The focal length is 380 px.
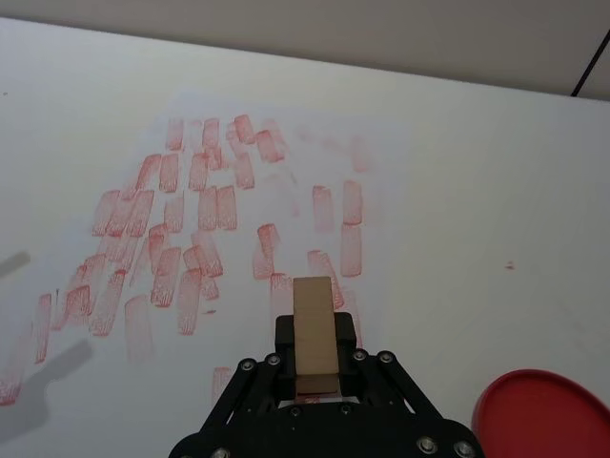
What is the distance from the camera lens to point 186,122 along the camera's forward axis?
1.048 feet

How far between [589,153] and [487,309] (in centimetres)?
17.0

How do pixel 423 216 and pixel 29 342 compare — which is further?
pixel 423 216

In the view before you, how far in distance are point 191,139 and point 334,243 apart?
15.3 centimetres

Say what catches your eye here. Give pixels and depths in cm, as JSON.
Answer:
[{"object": "stamp", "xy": [315, 325], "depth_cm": 16.0}]

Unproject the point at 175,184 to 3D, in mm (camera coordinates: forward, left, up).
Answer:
(276, 94, 33)

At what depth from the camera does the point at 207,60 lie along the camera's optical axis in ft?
1.249

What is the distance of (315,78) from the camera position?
0.355 meters

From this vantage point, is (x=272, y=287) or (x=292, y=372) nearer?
(x=292, y=372)

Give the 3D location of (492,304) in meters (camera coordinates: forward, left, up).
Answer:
(0.215, -0.109, -0.043)

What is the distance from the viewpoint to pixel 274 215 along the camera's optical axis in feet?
0.845

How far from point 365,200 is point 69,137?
25.0 centimetres

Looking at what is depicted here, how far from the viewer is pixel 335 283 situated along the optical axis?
224 mm

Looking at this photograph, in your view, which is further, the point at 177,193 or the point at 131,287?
the point at 177,193

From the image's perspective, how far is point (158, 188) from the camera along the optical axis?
0.901ft

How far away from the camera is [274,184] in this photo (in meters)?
0.275

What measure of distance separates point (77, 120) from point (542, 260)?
37.5 centimetres

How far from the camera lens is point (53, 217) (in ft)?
0.851
